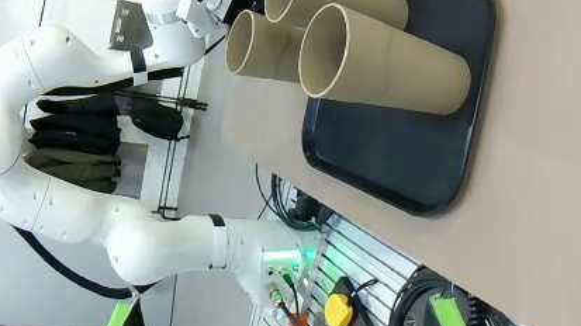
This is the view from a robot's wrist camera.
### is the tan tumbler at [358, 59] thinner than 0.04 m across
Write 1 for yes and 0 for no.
0

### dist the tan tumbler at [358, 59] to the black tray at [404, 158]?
0.195 m

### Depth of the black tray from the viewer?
0.571 m

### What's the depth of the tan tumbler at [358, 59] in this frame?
0.412 m

